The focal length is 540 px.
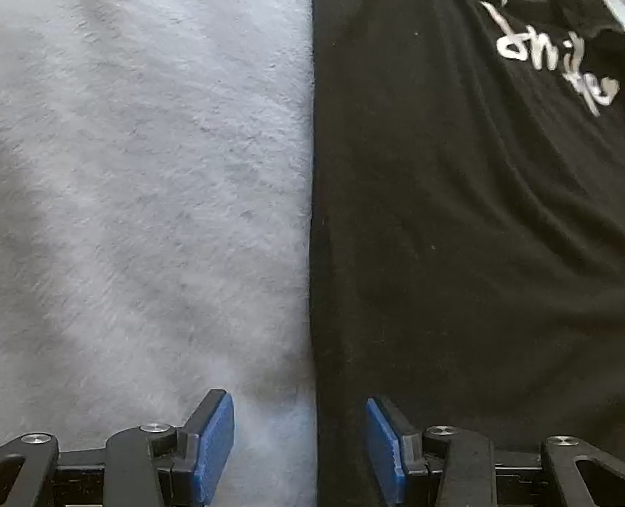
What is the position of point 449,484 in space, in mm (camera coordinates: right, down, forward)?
(23, 38, 82)

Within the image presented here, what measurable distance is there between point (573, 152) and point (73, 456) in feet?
1.081

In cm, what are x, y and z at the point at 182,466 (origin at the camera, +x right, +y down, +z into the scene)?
(-2.5, 4.0, 9.5)

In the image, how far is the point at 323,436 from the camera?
0.174 meters

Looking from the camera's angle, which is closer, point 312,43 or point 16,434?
point 16,434

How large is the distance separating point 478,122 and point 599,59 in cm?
22.1

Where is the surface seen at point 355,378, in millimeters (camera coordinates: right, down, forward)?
(15, 44, 187)

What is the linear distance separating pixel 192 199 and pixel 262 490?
0.101 meters

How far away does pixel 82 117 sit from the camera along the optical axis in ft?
0.583

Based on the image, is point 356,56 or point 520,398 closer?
point 520,398

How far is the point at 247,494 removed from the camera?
156 millimetres

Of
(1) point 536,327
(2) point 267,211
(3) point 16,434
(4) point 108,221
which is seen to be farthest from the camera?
(1) point 536,327

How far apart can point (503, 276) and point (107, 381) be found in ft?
0.584

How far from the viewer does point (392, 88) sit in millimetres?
254

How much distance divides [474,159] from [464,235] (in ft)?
0.154

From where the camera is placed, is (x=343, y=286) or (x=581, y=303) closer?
(x=343, y=286)

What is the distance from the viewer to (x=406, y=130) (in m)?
0.246

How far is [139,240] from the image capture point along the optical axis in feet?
0.562

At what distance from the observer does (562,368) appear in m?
0.240

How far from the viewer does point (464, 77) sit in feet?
0.934

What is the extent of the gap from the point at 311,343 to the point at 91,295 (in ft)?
0.250

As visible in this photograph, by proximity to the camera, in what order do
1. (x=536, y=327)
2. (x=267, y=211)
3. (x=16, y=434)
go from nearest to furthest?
(x=16, y=434) → (x=267, y=211) → (x=536, y=327)

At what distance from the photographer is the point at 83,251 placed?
0.526 feet
